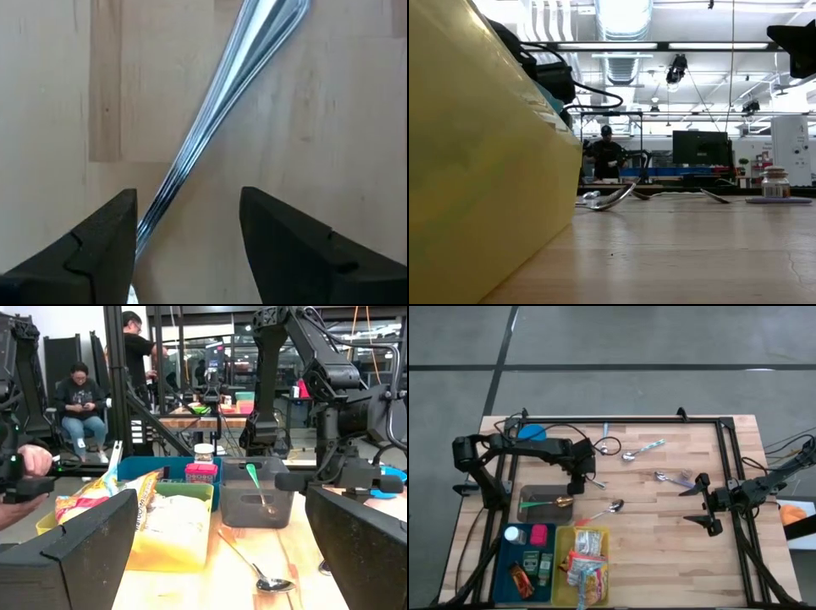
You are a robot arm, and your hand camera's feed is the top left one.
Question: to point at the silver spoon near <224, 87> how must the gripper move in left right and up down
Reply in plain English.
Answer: It needs 0.013 meters right and 0.032 meters up.

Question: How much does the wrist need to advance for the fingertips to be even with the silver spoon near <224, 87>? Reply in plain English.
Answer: Estimated 0.025 meters.

